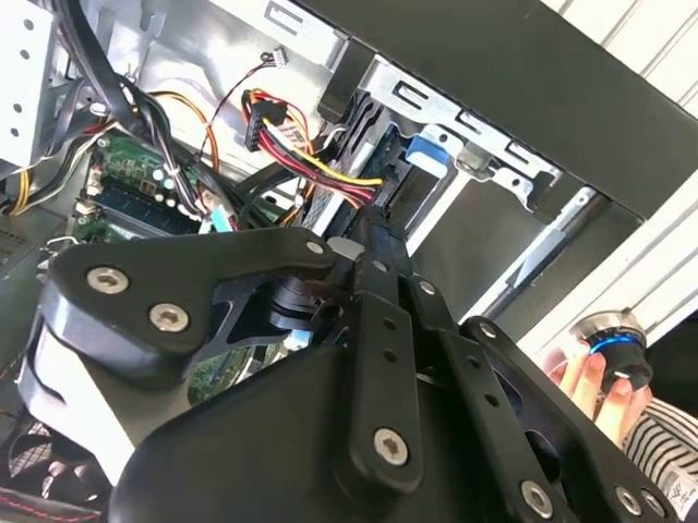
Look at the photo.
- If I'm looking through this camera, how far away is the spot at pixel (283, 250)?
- 10.6 centimetres
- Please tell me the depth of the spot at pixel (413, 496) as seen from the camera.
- 6.5 centimetres
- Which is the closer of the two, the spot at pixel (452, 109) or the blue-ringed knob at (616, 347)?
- the spot at pixel (452, 109)
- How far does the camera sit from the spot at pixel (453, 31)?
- 13.0 centimetres
